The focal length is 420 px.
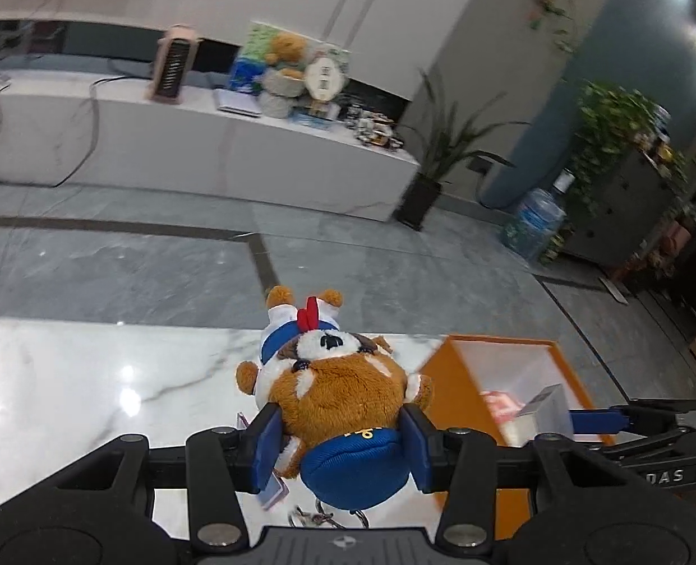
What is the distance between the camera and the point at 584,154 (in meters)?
2.12

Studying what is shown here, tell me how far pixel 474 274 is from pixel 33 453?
70.19 inches

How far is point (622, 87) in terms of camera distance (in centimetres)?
197.0

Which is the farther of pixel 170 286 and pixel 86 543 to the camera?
pixel 170 286

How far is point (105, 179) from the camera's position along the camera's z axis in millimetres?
1173

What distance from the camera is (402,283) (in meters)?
1.50

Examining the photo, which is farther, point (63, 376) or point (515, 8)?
point (515, 8)

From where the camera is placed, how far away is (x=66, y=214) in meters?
1.02

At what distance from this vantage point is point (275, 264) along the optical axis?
1260mm

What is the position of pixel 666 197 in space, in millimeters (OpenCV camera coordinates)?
(2373, -689, 2436)

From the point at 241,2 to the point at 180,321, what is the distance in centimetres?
107.6

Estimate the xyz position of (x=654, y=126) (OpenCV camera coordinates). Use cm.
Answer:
(180.1, -96.4, 187.5)

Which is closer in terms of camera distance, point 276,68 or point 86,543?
point 86,543

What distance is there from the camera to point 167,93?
1.08 m

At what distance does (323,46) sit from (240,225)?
2.379ft

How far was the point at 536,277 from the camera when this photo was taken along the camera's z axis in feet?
7.20

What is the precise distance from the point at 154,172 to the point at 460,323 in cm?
117.1

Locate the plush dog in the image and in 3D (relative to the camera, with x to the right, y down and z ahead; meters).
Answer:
[336,387], at (-0.004, 0.033, 0.129)
